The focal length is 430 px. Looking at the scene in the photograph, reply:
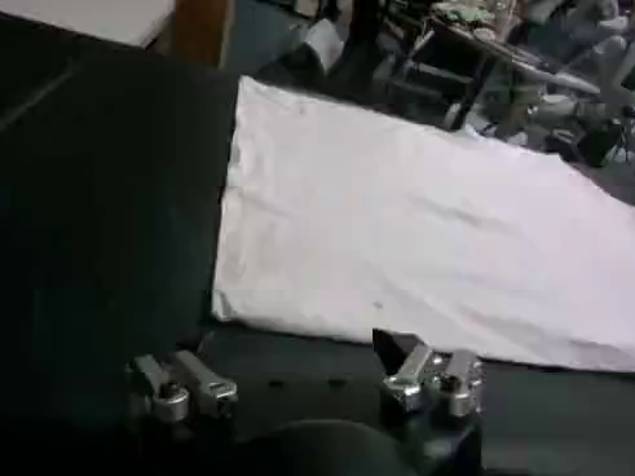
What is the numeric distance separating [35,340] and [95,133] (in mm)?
280

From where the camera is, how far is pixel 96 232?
1.079 feet

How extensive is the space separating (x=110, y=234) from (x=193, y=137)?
0.633 ft

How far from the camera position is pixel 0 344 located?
0.23 metres

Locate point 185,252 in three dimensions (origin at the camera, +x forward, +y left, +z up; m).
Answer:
(0.337, 0.107, -0.012)

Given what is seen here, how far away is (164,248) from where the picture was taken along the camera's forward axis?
0.34 metres

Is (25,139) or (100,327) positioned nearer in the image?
(100,327)

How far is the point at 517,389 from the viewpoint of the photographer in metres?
0.32

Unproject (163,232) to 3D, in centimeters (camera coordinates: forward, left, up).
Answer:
(35.2, 13.1, 0.5)

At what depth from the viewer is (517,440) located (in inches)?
11.40

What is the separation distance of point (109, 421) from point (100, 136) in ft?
1.09

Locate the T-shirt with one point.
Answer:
(435,245)

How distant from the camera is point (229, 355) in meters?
0.27

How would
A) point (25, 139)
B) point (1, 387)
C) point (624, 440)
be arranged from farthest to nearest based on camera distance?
1. point (25, 139)
2. point (624, 440)
3. point (1, 387)

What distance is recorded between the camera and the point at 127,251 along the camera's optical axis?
0.32m

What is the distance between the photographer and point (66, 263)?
292 millimetres

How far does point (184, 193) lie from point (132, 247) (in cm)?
9.2

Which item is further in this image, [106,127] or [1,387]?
[106,127]
